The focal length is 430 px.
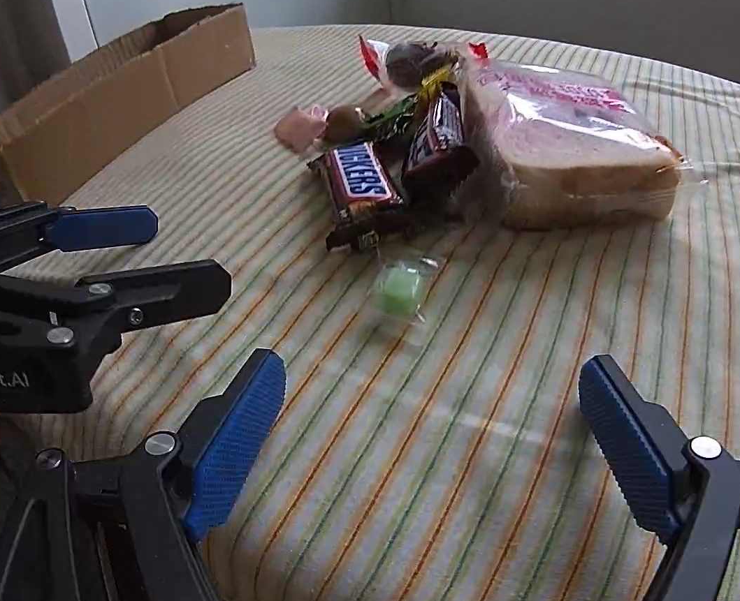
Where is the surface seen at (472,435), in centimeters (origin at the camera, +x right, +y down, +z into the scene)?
(2.7, 3.8, 11.3)

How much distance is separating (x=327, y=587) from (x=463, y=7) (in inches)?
33.79

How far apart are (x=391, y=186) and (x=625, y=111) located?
109mm

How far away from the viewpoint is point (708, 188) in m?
0.160

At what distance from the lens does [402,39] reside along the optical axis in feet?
1.089

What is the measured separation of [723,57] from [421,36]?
56.9 centimetres

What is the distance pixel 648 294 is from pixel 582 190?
4.6 cm

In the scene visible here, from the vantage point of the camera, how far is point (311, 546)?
100 mm

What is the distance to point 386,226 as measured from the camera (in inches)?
6.18

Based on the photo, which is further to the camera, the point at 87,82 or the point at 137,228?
the point at 87,82

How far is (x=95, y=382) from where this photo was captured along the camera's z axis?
14.3cm

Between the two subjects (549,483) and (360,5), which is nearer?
(549,483)

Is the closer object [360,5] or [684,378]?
[684,378]

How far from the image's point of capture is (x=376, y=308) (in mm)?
148

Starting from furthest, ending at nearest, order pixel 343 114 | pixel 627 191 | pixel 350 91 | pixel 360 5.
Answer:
pixel 360 5, pixel 350 91, pixel 343 114, pixel 627 191

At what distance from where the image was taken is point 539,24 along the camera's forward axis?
1.984 feet

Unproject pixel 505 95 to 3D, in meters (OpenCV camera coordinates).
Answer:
(0.056, -0.085, 0.159)

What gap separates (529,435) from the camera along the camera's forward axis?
110 millimetres

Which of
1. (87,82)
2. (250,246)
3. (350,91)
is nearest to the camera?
(250,246)

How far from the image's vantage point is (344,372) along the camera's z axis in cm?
13.3

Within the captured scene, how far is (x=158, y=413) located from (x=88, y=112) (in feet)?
0.750

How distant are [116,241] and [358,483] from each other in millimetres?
158

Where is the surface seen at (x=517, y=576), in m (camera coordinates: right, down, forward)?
(0.033, 0.070, 0.086)
